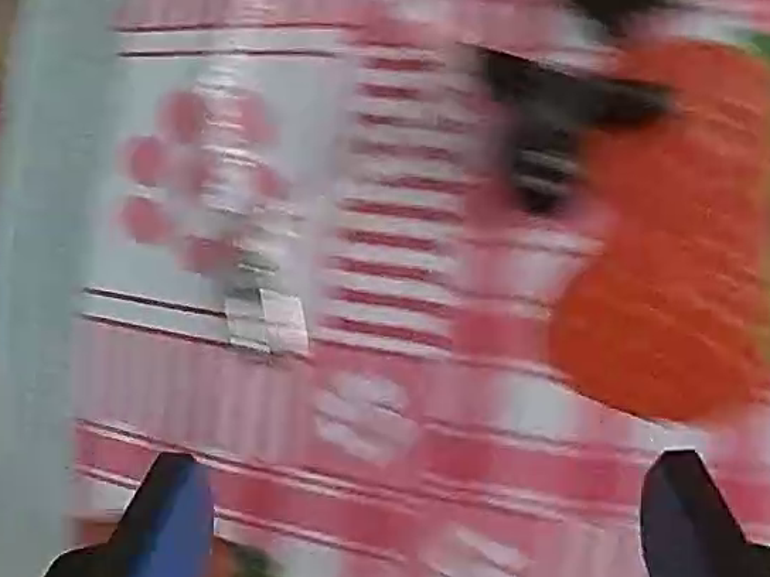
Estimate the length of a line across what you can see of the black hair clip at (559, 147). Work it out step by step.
True size ~ 2.9 cm
Edge pixels: (545, 214), (576, 73)
Size in the image = sqrt((576 - 545)**2 + (214 - 73)**2) = 144 px
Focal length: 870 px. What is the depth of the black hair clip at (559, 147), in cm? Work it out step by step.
Distance from the camera = focal length * true size / size in the image = 870 * 2.9 / 144 = 17.5 cm
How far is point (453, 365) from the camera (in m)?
0.180
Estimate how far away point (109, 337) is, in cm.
20.8
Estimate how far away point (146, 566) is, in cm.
8.8
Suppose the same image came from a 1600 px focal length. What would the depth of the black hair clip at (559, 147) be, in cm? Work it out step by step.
Distance from the camera = focal length * true size / size in the image = 1600 * 2.9 / 144 = 32.2 cm
